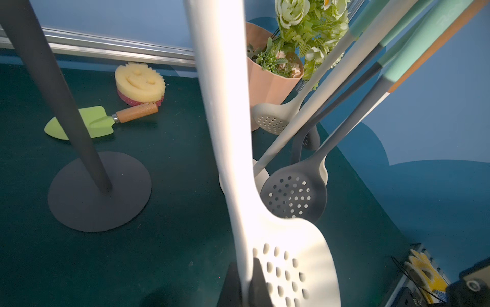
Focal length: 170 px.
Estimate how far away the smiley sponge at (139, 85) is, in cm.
40.2
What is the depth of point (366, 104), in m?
0.170
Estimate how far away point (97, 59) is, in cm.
37.7
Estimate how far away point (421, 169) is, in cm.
51.7
